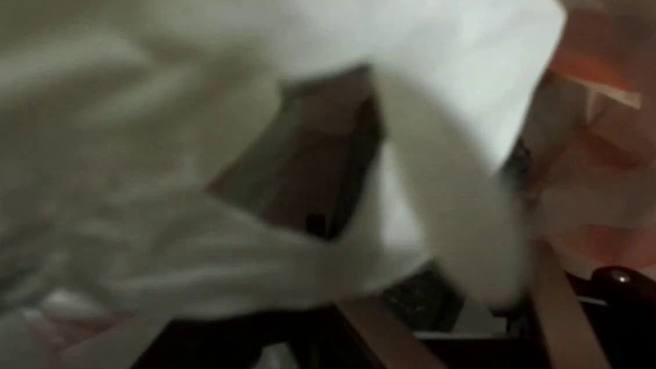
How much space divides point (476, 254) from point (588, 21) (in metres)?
0.091

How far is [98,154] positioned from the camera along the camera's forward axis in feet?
0.509

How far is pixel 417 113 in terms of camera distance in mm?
133

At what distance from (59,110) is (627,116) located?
0.207 metres

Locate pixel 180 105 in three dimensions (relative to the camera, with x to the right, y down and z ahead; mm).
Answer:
(-51, -28, 147)

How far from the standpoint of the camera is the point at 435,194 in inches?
5.20

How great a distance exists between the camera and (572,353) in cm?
8.2

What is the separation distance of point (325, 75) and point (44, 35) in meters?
0.088

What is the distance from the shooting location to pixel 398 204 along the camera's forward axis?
0.431 ft

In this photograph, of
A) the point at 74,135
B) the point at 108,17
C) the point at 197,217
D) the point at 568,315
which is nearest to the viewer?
the point at 568,315

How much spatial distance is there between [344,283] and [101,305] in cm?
11.0

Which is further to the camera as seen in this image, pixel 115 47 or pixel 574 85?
pixel 574 85

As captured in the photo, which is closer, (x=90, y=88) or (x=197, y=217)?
(x=90, y=88)

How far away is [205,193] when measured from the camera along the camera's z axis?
16.9 centimetres

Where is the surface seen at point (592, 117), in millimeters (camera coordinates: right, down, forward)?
(102, -26, 166)

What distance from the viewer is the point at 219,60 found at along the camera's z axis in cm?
13.9

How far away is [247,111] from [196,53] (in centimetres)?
2.5

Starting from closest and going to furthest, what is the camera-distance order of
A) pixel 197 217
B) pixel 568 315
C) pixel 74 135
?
pixel 568 315 < pixel 74 135 < pixel 197 217

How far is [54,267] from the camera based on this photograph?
0.567 ft

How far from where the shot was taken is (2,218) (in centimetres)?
16.0

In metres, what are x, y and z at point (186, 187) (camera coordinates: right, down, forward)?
(-0.056, 0.001, 0.166)

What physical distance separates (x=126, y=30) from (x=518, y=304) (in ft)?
0.481

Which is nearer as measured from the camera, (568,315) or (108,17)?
(568,315)
